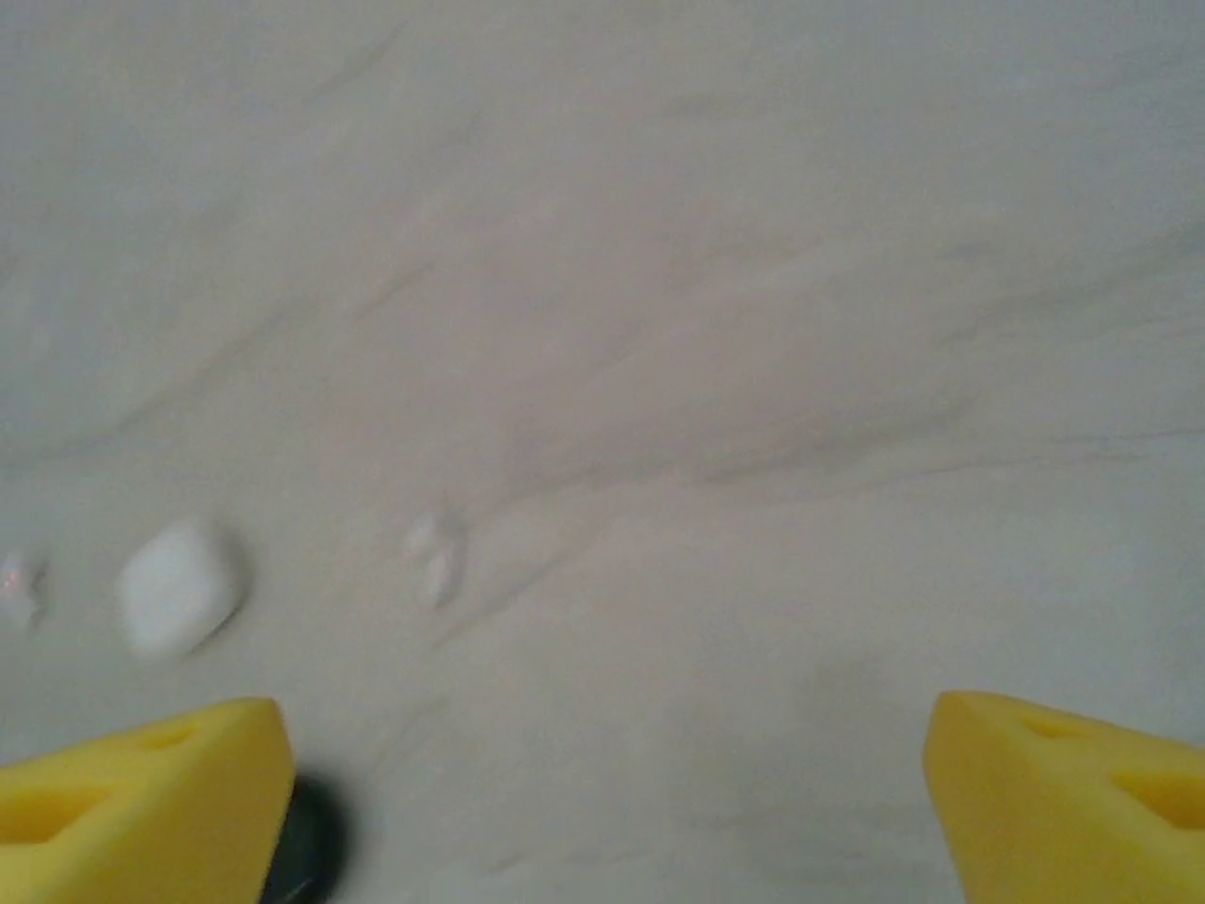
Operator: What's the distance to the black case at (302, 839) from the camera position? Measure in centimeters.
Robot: 23.7 cm.
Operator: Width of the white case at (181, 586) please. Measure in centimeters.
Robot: 5.6 cm.
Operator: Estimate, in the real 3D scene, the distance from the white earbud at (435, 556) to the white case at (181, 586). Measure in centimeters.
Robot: 11.4 cm.
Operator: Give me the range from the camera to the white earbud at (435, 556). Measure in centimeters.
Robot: 27.0 cm.
